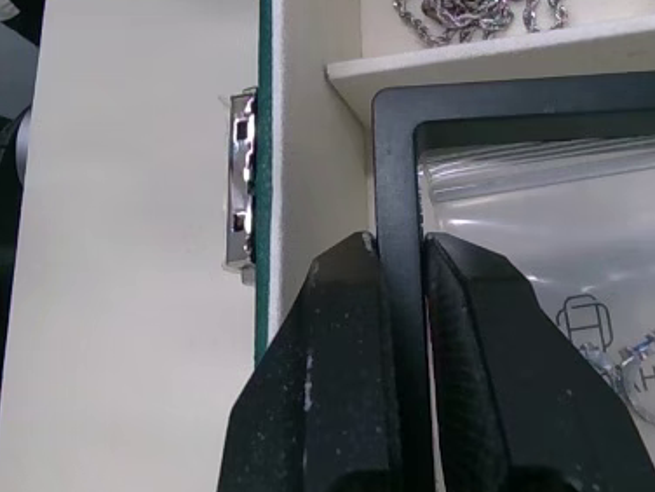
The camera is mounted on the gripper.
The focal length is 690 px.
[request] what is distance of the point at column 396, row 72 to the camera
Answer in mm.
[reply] 139 millimeters.
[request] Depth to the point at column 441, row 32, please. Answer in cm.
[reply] 17.0 centimeters.
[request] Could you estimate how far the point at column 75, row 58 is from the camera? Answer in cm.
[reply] 21.2 centimeters.
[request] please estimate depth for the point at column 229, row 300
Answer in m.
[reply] 0.178 meters.
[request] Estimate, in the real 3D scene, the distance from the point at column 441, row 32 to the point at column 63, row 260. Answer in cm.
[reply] 12.3 centimeters.
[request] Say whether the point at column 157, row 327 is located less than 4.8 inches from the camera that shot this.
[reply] No.
